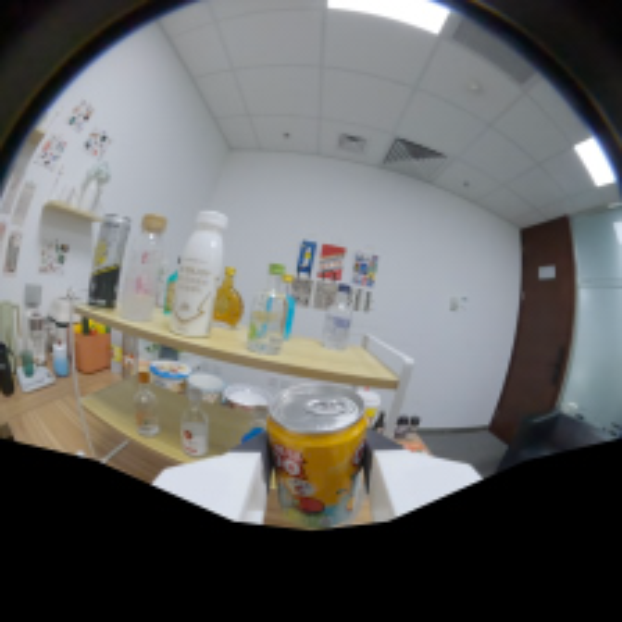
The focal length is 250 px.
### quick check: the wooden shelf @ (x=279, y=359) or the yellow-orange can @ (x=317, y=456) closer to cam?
the yellow-orange can

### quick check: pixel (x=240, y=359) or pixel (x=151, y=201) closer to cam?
pixel (x=240, y=359)

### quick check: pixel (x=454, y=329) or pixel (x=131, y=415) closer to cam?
pixel (x=131, y=415)

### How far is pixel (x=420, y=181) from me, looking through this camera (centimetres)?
205.0 cm

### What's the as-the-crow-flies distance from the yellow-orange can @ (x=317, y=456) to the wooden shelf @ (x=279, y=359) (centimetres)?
15.5 cm

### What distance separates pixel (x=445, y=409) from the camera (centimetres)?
212.5 cm

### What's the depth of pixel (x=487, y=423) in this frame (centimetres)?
214.8 cm

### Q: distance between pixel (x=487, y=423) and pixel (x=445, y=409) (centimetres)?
83.4 cm

